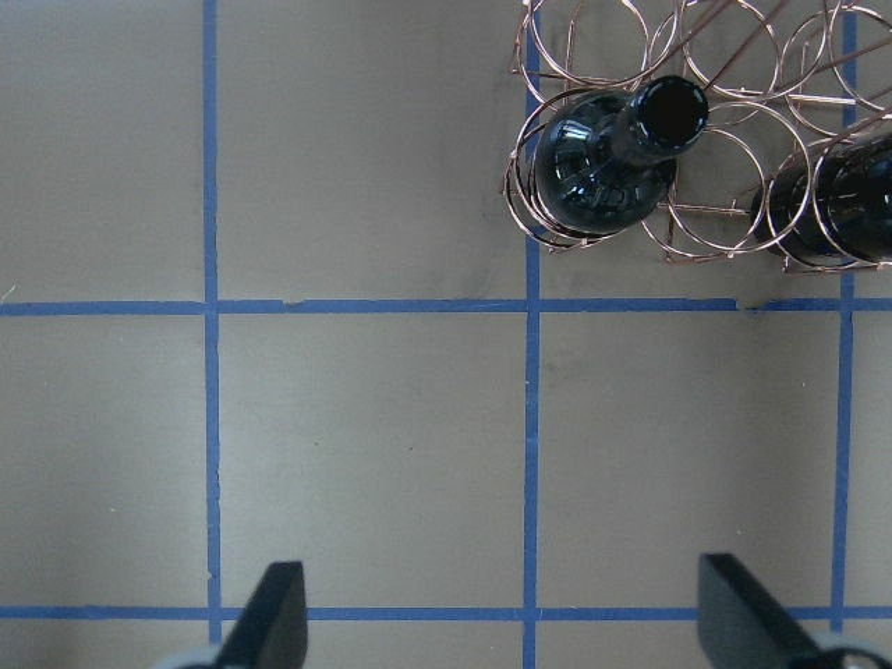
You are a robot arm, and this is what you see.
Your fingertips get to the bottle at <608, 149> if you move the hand 2.3 inches to the right, 4.9 inches up and 5.5 inches forward.
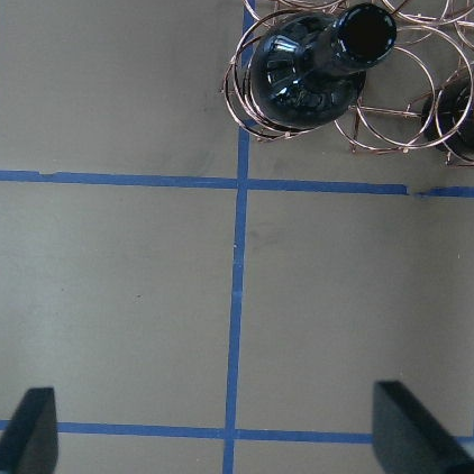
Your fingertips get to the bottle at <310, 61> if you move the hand 2.5 inches to the right, 4.8 inches up and 5.5 inches forward.
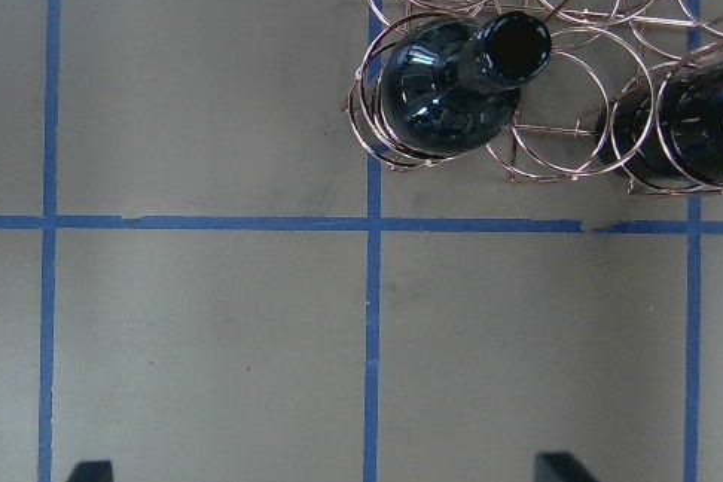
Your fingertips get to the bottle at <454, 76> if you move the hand 2.9 inches to the right, 4.1 inches up and 6.8 inches forward.
